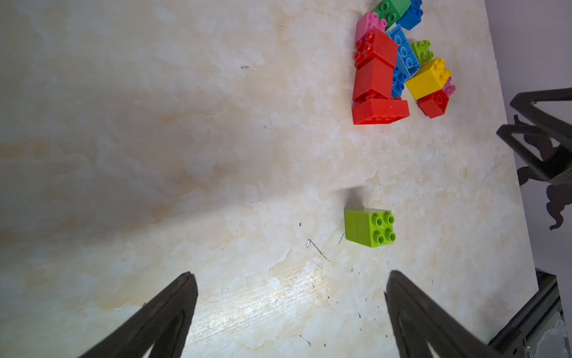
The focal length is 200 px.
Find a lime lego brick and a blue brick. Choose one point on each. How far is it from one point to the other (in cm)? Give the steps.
Lime lego brick: at (368, 223), depth: about 19.8 cm
Blue brick: at (408, 62), depth: about 28.1 cm
Offset in the image plane: about 21.0 cm
Depth offset = 28.1 - 19.8 = 8.3 cm
Total distance = sqrt(offset in the image plane^2 + depth offset^2) = sqrt(21.0^2 + 8.3^2) = 22.6 cm
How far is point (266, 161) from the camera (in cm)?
19.9
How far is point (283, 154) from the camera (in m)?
0.208
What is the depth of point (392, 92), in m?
0.261
